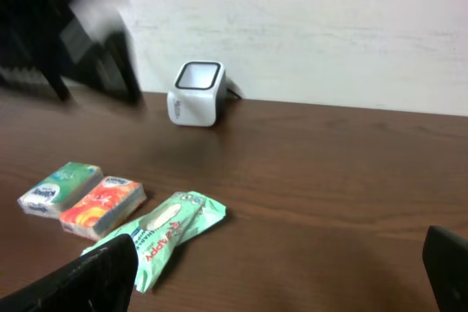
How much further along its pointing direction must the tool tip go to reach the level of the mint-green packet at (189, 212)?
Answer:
about 168 mm
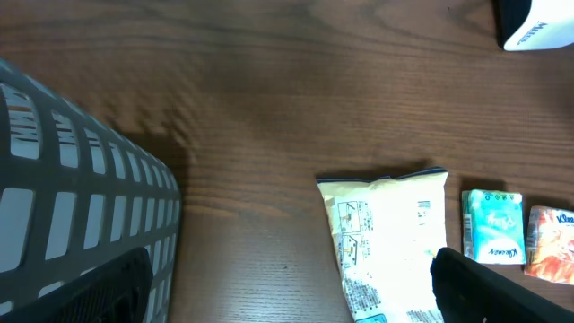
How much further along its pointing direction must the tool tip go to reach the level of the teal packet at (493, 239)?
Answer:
about 157 mm
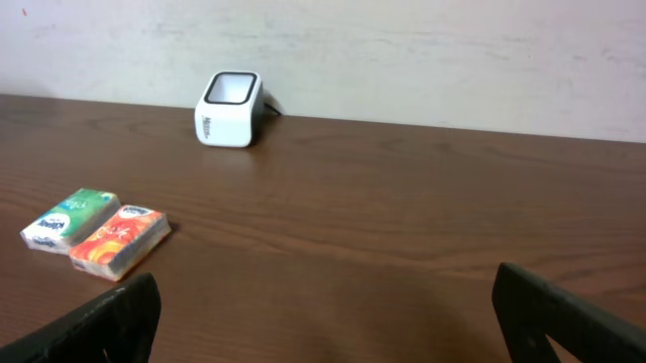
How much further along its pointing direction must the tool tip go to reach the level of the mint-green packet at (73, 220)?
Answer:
about 198 mm
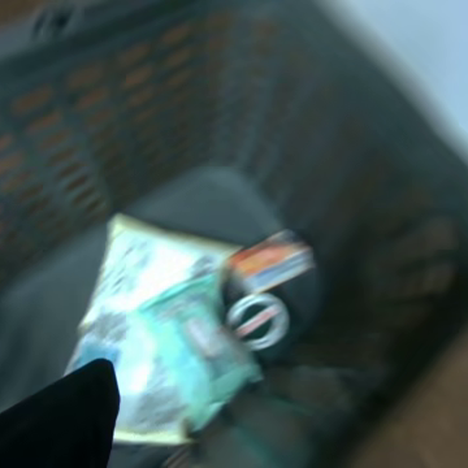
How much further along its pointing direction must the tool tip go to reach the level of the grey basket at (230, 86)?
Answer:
about 343 mm
